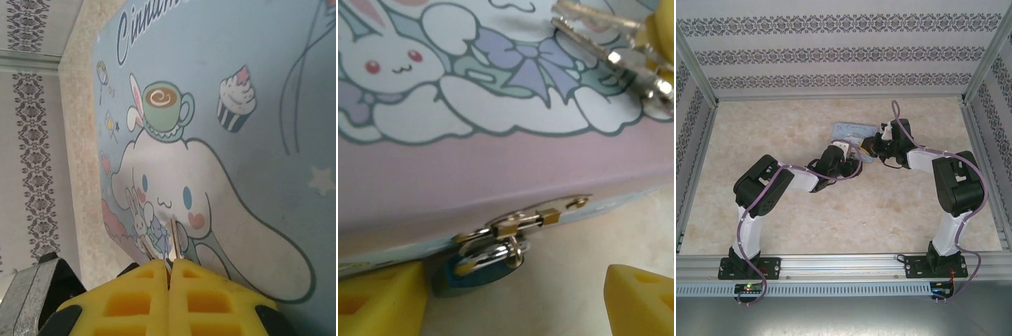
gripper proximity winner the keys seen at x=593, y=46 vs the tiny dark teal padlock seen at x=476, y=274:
tiny dark teal padlock
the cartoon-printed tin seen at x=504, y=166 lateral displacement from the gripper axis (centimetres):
left 0.2
